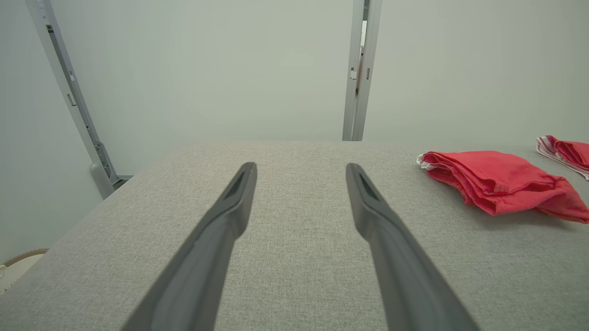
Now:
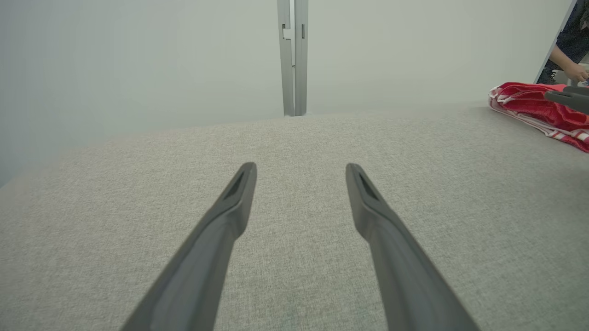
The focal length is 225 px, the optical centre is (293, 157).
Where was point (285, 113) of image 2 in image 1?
[343, 139]
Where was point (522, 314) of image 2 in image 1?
[523, 287]
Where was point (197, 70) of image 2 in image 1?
[278, 98]
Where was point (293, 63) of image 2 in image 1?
[356, 99]
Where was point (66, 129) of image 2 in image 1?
[173, 132]
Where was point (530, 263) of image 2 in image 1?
[537, 260]
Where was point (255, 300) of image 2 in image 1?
[334, 244]
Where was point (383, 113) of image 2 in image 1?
[433, 146]
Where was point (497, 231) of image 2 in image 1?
[514, 236]
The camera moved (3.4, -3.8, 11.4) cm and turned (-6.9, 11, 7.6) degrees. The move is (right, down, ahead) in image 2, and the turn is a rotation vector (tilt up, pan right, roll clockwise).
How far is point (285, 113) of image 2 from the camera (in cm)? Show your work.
In image 1: (343, 139)
Lens distortion: small
With the camera's turn undone = (343, 139) rotated by (6.9, -11, -7.6) degrees = (295, 108)
Disparity in x = 295 - 285 = 10 px
Pixels from centre = 295 - 293 = 2 px
Depth = (focal length * move right - pixels from centre * move ahead) / disparity = (225 * 3.4 - 2 * 11.4) / 10 = (765 - 22.8) / 10 = 742.2 / 10 = 74.2 cm
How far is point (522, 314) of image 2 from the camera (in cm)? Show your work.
In image 1: (523, 287)
Lens distortion: too large to triangulate
Depth: about 14.6 cm
